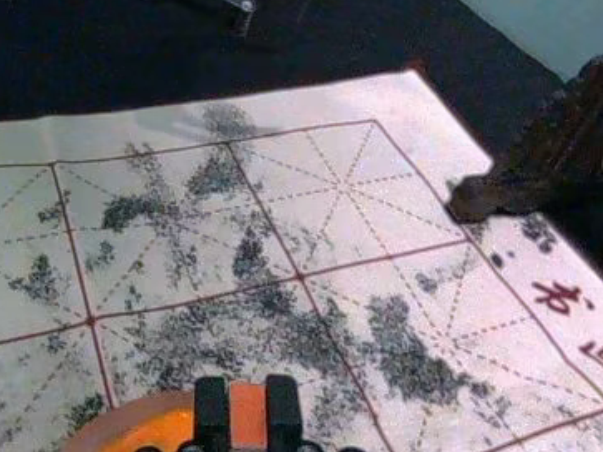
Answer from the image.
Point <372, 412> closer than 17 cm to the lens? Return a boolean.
false
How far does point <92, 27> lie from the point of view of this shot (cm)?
42 cm
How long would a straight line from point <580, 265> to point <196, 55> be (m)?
0.25 m
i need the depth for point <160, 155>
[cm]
35 cm
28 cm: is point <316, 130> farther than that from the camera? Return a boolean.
true
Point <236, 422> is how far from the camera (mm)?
158 mm
